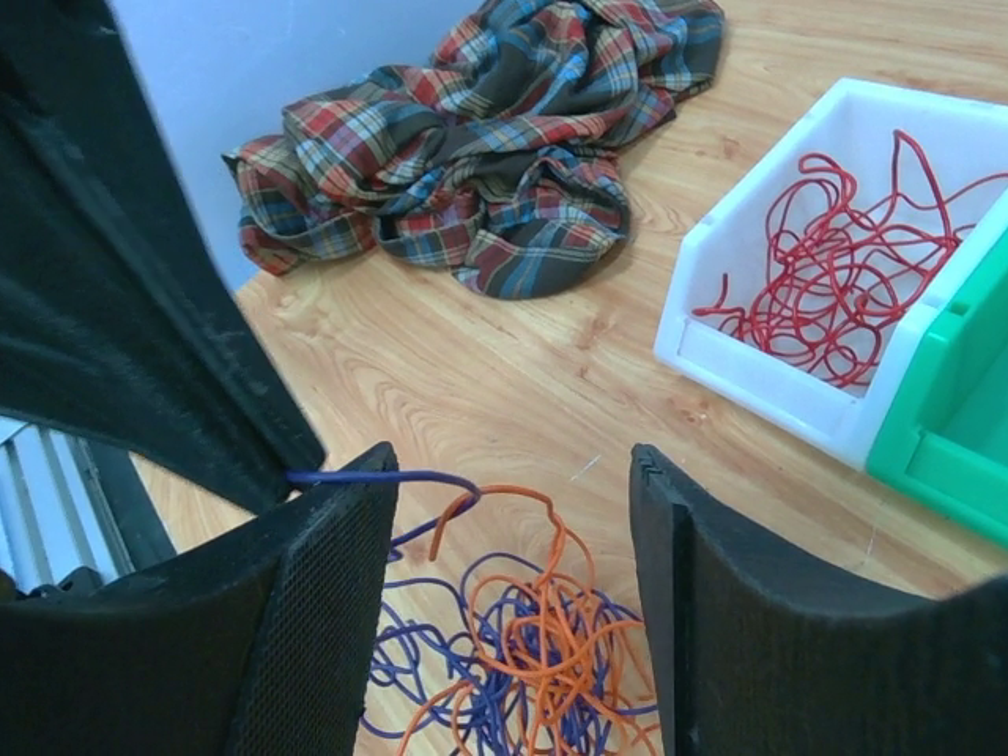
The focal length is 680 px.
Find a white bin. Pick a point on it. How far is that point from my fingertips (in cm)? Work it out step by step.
Where the fingertips would meet: at (514, 463), depth: about 14.9 cm
White bin: at (982, 137), depth: about 32.6 cm
Ahead = object depth - fingertip depth = 32.6 - 14.9 = 17.7 cm
Right of the fingertips: about 22.0 cm
Down from the fingertips: about -13.4 cm
Straight-line distance = sqrt(ahead^2 + right^2 + down^2) = sqrt(17.7^2 + 22.0^2 + (-13.4)^2) = 31.3 cm
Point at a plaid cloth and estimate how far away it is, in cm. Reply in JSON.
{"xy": [443, 161], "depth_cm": 48.1}
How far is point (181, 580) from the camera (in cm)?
7.6
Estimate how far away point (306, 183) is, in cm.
51.1
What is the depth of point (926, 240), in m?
0.342
